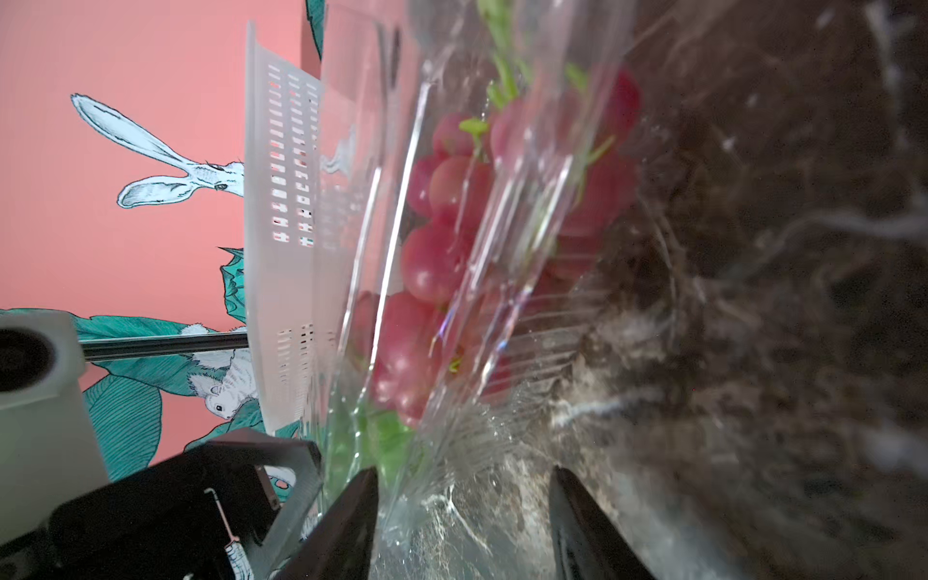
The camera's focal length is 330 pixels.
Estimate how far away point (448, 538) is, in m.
0.212
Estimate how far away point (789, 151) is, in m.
0.067
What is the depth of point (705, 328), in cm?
8.1
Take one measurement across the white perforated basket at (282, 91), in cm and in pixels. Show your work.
Real size ≈ 4.1 cm
Edges: (245, 227), (315, 229)
Size in pixels = sqrt((315 - 245)^2 + (229 - 227)^2) = 70 px
